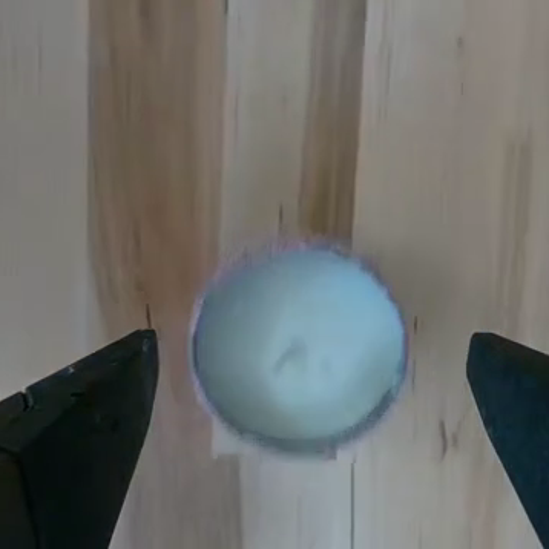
- Along the approach direction, how far is the pale candle cup @ 298,350 past the fingertips in centimetres? Round it.
- Approximately 3 cm
- Are the gripper and the pale candle cup @ 298,350 aligned to within 3 cm? True or false?
- True
